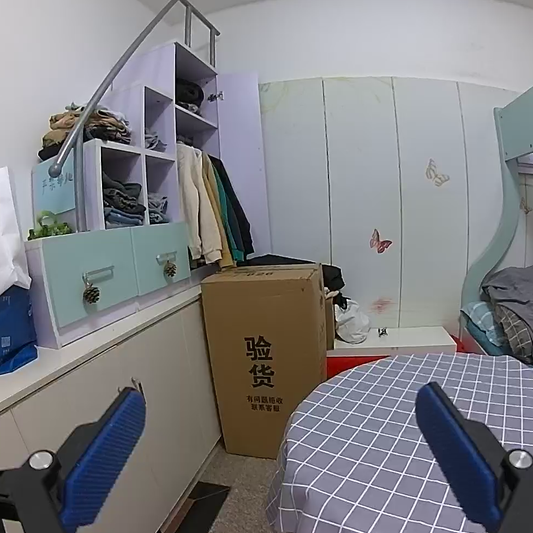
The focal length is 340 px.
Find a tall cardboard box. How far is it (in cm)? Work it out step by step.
Pixel: (268, 354)
Edges: (211, 369), (325, 351)
Apparent span = √((325 - 211)² + (369 - 351)²) = 115 px
Actual span ≈ 47.3 cm
Depth = focal length · actual span / apparent span = 340 · 47.3 / 115 = 139.8 cm
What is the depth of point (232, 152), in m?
1.751
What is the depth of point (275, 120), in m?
1.740
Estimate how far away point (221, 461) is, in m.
1.387
